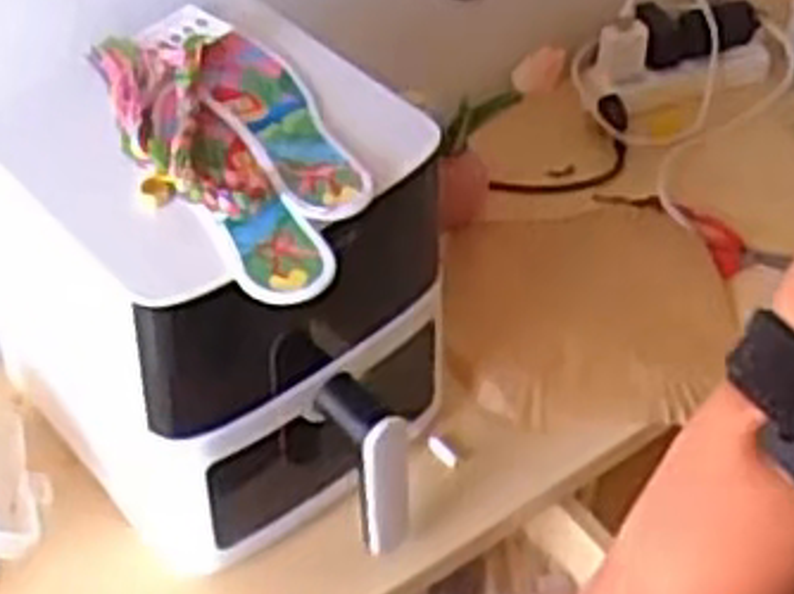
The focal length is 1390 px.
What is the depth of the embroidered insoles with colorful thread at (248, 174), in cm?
87.8
